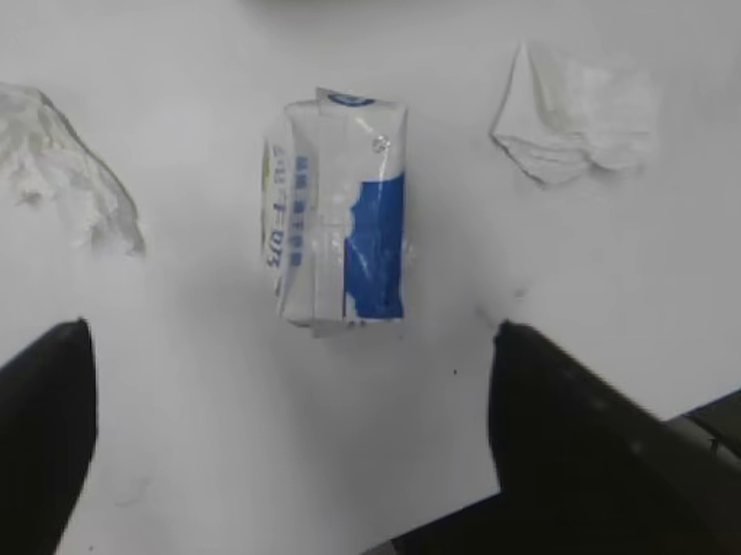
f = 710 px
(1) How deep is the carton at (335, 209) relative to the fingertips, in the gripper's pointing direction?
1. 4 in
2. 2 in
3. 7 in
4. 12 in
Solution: 1. 4 in
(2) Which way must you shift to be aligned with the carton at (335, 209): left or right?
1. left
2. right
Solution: 2. right
